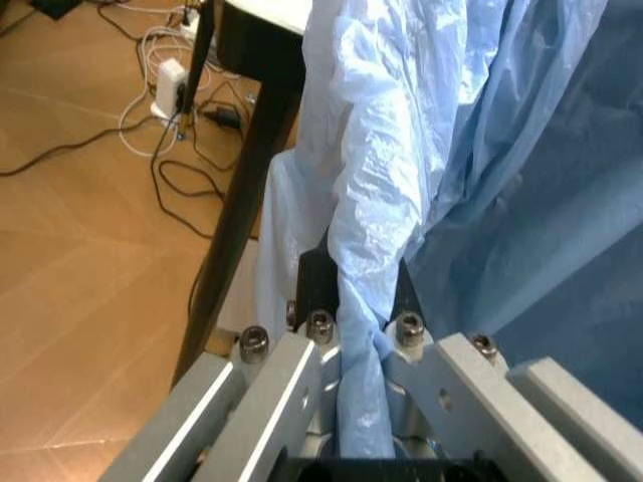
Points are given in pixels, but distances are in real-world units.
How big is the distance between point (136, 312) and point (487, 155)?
87.3 centimetres

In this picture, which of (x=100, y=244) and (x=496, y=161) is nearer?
(x=496, y=161)

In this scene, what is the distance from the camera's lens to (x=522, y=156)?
174 mm

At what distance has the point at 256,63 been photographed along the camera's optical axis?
0.854 feet

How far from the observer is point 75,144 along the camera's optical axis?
3.171ft

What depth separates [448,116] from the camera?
138 millimetres

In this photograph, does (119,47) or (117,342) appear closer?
(117,342)

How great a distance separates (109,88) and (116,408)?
33.07 inches

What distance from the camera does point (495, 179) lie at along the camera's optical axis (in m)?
0.181

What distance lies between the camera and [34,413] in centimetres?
65.2

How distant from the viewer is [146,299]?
0.848 m

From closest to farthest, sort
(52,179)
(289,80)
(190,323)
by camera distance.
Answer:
(289,80), (190,323), (52,179)

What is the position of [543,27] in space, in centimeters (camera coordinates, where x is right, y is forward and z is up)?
(10.8, 15.6, 7.9)

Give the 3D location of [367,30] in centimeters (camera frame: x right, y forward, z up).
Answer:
(1.8, 12.5, 6.2)

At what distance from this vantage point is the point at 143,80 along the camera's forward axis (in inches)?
47.46

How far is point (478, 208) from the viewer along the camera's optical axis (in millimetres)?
191

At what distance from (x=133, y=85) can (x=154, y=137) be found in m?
0.205

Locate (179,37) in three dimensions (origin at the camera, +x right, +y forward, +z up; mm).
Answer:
(-623, 1420, 683)

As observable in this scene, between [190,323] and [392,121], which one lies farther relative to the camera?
[190,323]

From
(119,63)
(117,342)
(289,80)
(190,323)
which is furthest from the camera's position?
(119,63)

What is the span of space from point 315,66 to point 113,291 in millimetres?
873

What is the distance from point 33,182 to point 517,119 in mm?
1118

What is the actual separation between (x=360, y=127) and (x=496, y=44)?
0.294 feet
